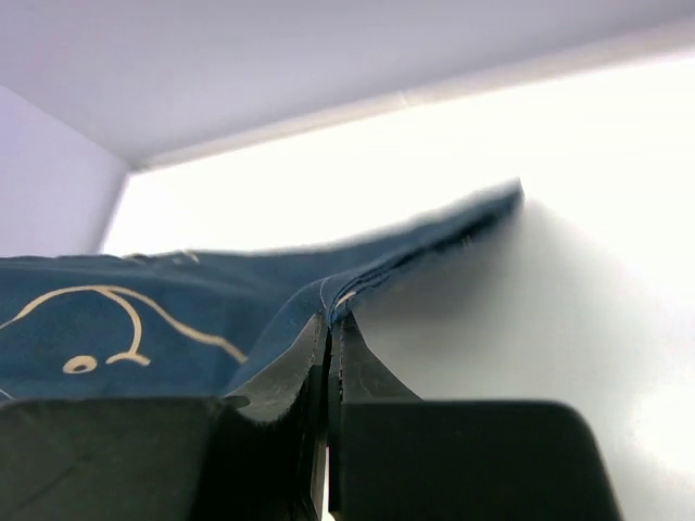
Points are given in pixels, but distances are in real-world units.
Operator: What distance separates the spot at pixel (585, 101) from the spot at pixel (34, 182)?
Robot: 33.6 in
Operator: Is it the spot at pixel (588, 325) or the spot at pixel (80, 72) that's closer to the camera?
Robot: the spot at pixel (588, 325)
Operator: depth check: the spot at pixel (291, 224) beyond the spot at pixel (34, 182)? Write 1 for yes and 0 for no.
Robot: 0
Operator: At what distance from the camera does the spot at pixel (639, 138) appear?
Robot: 15.5 in
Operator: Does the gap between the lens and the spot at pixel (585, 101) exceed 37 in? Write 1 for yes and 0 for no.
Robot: 0
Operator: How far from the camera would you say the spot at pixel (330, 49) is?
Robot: 20.6 in
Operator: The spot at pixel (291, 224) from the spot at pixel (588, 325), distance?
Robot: 14.9 in
